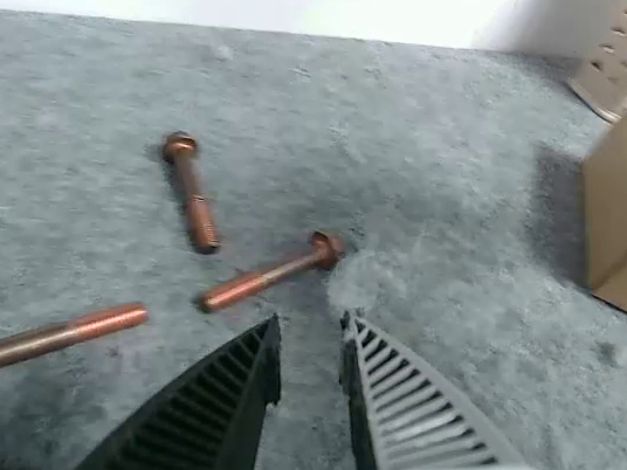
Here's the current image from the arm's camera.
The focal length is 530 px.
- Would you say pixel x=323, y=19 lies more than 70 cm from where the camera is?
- no
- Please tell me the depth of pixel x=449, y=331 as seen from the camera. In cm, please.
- 25.5 cm
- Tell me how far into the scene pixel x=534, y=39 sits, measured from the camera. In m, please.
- 0.536 m
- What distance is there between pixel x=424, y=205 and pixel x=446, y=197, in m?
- 0.021 m
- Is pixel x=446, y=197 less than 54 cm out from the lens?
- yes
